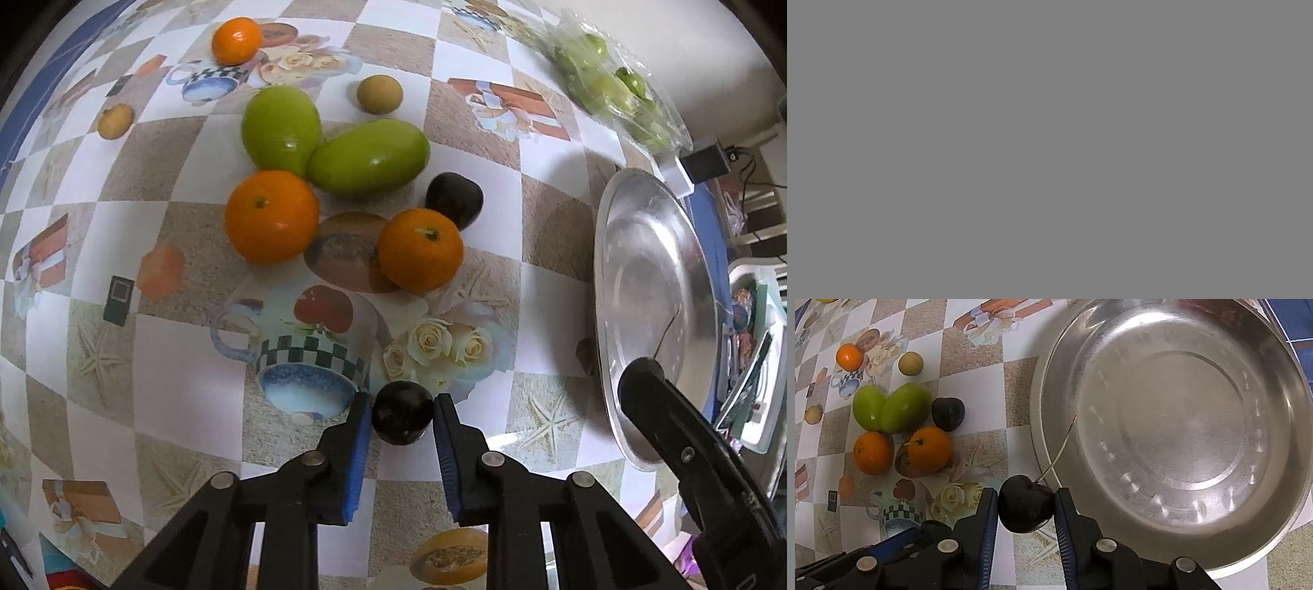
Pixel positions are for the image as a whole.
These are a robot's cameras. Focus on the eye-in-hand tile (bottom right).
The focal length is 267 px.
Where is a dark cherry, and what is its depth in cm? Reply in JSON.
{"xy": [1024, 509], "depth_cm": 11.2}
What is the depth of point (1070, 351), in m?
0.20
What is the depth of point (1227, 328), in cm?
17.3
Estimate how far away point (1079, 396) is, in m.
0.20
